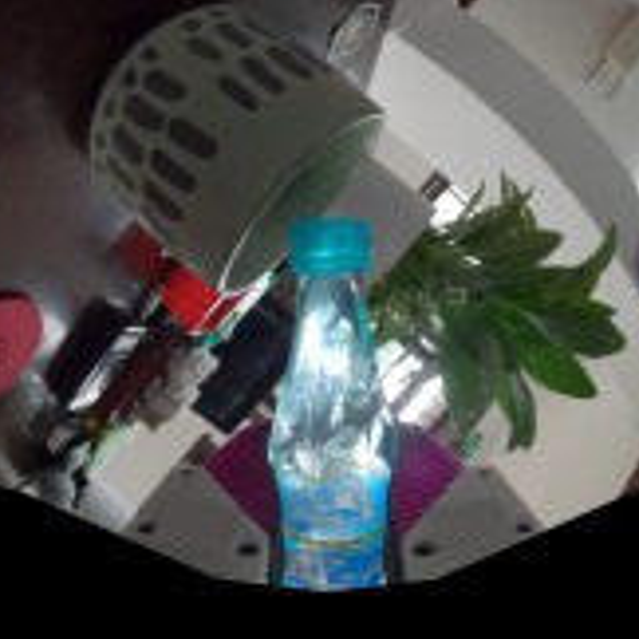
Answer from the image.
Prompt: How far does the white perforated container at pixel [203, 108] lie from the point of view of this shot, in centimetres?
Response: 7.8

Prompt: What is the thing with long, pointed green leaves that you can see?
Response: It is a leafy green plant.

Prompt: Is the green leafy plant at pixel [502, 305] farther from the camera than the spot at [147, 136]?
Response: Yes.

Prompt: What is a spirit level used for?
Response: A spirit level is used to check whether a surface is perfectly horizontal or vertical.

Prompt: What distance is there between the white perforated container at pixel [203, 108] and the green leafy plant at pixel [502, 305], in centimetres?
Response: 41.0

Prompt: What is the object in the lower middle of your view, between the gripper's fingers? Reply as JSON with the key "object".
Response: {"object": "bottle"}

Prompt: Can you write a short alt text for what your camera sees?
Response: A tilted view of a cluttered tabletop, with a clear bottle held at the gripper, a pale container with dark oval markings, and a leafy plant.

